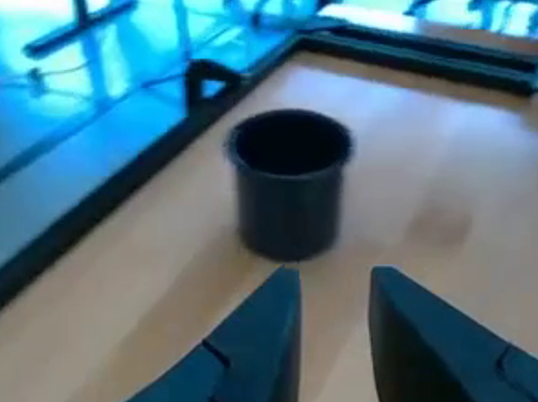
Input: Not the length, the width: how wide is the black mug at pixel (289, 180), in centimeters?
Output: about 8.1cm
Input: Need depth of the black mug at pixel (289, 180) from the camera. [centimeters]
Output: about 43.2cm
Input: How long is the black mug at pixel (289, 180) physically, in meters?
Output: about 0.129m
